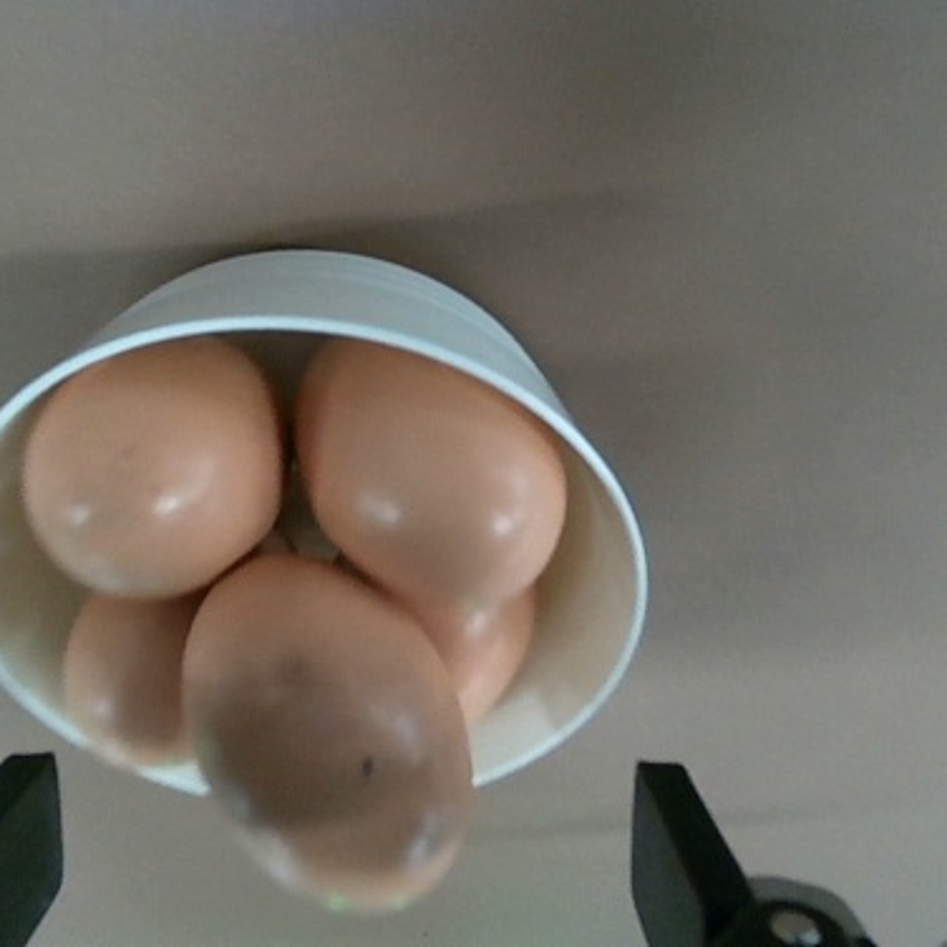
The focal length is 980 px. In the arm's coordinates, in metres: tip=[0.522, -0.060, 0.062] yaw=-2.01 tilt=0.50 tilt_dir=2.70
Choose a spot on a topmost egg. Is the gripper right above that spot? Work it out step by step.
Topmost egg: at (323, 726)
Going straight down, the gripper lands at: (355, 781)
Error right in the image ≈ -0.003 m
Error up in the image ≈ 0.026 m
Image right, in the arm's axes = (cos(yaw), sin(yaw)) = (cos(-2.01), sin(-2.01)) = (-0.425, -0.905)
Image up, in the arm's axes = (-sin(yaw), cos(yaw)) = (0.905, -0.425)
Move = error right * image right + error up * image up = -0.003 * (-0.425, -0.905) + 0.026 * (0.905, -0.425) = (0.025, -0.008) m
Target = tip + move = (0.522, -0.060) + (0.025, -0.008) = (0.547, -0.068) m
Length of the move = sqrt(0.025^2 + (-0.008)^2) = 0.026 m
Lined up (within 0.02 m)? 0.026 >= 0.02, so no
